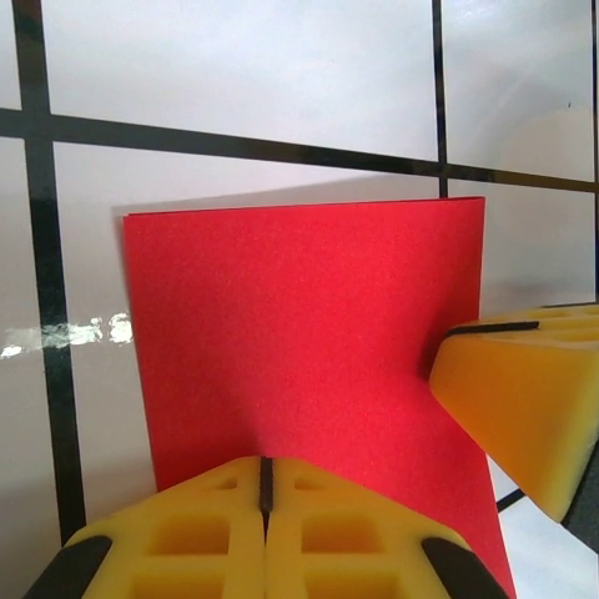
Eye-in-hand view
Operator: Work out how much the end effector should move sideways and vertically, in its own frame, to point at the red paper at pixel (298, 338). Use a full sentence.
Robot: To center the red paper at pixel (298, 338) on the tool axis, the gripper moves 0.3 inches right and 0.8 inches up.
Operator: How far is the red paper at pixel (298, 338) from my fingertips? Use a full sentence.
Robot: The gap from the gripper tips to the red paper at pixel (298, 338) is around 1.1 inches.
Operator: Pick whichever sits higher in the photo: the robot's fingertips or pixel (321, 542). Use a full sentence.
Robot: The robot's fingertips are higher in the photo.
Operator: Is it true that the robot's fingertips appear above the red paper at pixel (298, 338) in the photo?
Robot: No.
